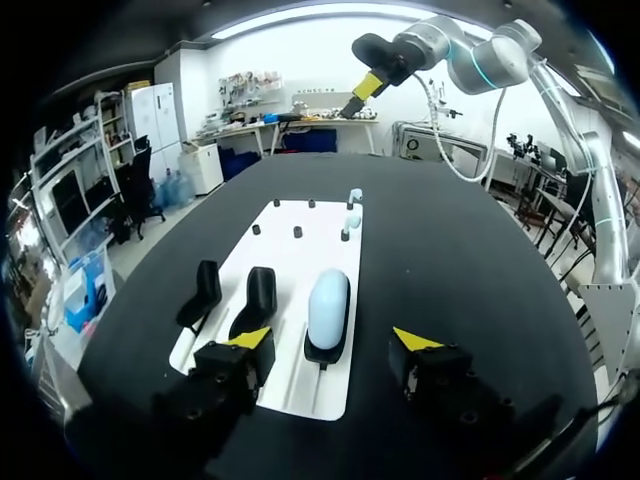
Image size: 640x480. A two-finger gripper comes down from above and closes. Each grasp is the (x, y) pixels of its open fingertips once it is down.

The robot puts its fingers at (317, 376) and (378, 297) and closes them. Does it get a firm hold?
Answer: No

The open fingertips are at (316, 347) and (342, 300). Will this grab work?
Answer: No

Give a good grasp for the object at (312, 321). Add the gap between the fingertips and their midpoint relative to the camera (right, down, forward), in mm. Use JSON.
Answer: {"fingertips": [[297, 318], [361, 327]], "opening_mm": 48, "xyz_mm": [-4, 52, 148]}

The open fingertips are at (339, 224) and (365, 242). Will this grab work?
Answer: Yes

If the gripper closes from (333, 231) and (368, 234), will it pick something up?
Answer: Yes

